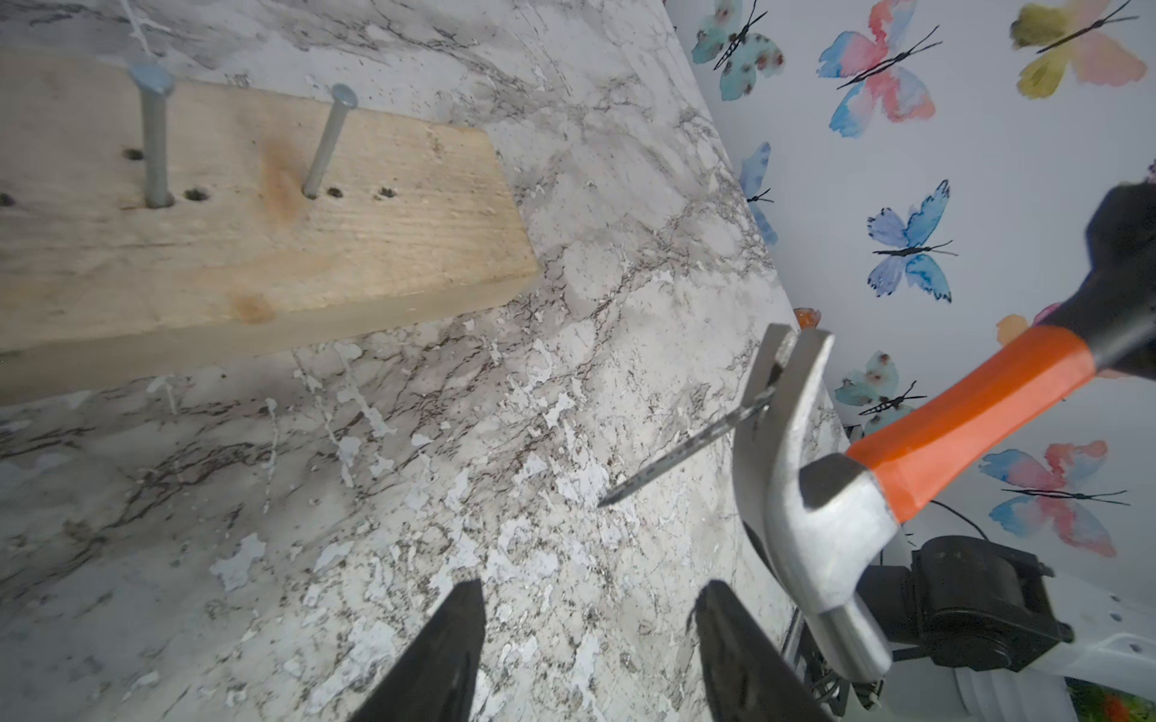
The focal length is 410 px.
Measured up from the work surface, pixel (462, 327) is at 0.0 inches.
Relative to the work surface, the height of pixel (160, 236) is 1.6 inches.
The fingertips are 4.5 inches off the work surface.
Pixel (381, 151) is 1.6 inches above the work surface.
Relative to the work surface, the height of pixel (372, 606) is 0.0 inches.
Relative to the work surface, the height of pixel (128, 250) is 1.6 inches.
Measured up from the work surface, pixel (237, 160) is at 1.6 inches.
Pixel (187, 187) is 1.6 inches above the work surface.
